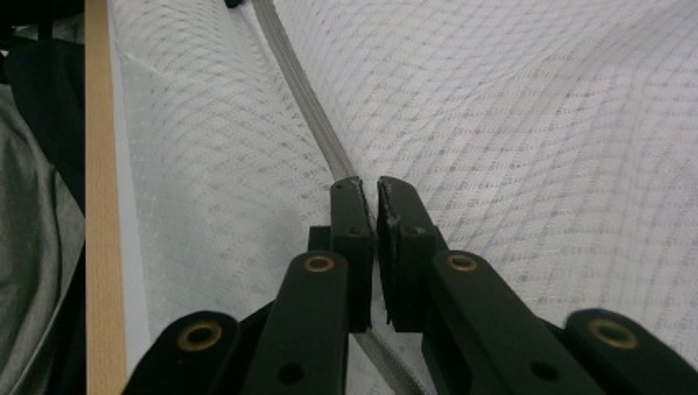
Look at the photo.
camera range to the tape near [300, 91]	16.1 centimetres
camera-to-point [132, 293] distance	16.3 centimetres
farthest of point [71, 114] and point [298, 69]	point [71, 114]
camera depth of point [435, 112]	14.0 centimetres
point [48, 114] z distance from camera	23.6 centimetres
